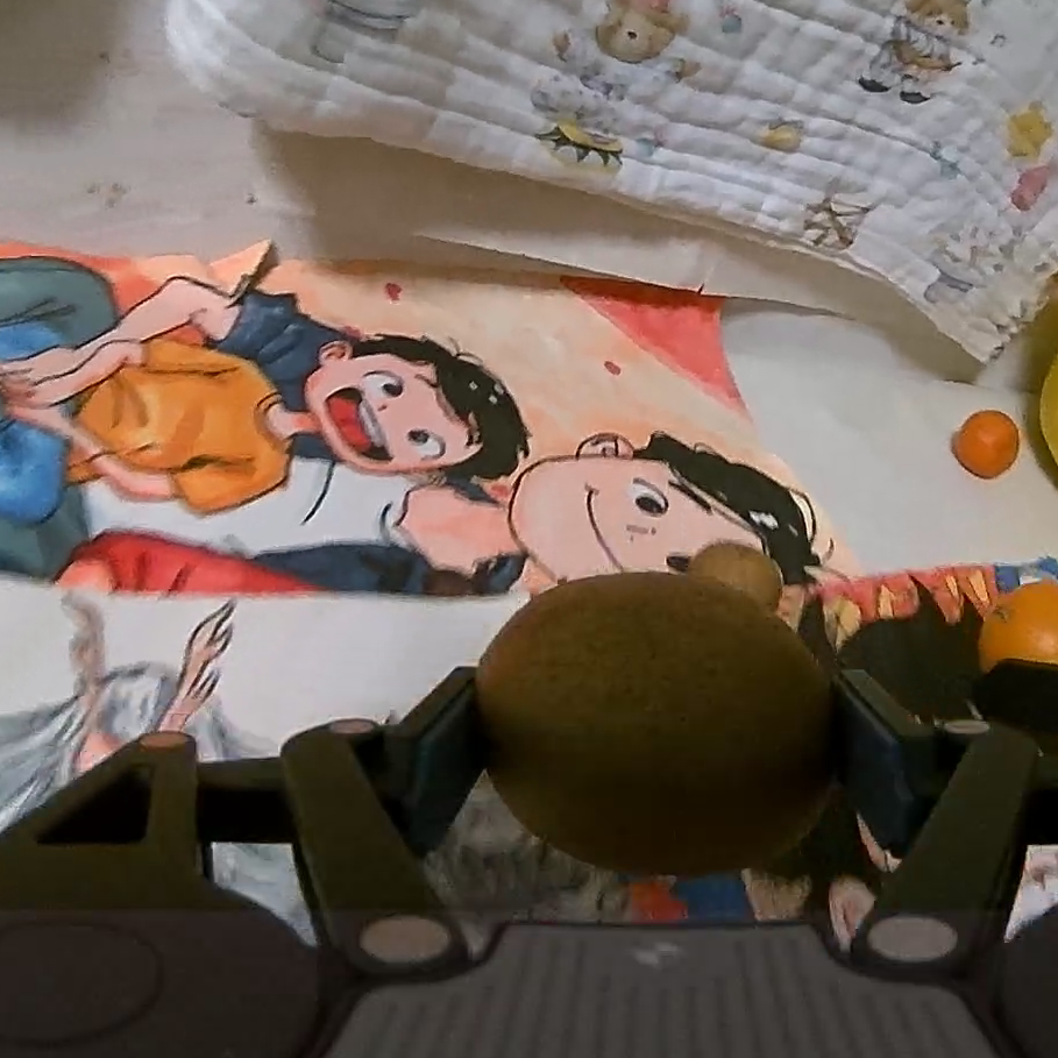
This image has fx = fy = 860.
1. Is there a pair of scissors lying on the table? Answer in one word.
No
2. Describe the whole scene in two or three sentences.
A dark gripper holds a brown, oval fruit that looks like a kiwi above a surface covered with colourful cartoon-style pictures of people. Small orange fruits sit on the right, with part of something yellow at the edge. A white quilted cloth printed with little bears and other figures lies across the top.
3. Which object, the cartoon drawings @ (208, 417) or the loose mandarin @ (987, 442), has more distance to the camera? Answer in a sentence.
The loose mandarin, it's more distant.
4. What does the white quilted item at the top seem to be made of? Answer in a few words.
Soft fabric, probably cotton
5. How wide is the brown kiwi @ (651, 719), for grasping purposes, in cm? Tell me briefly.
Just about 5.8 centimeters.
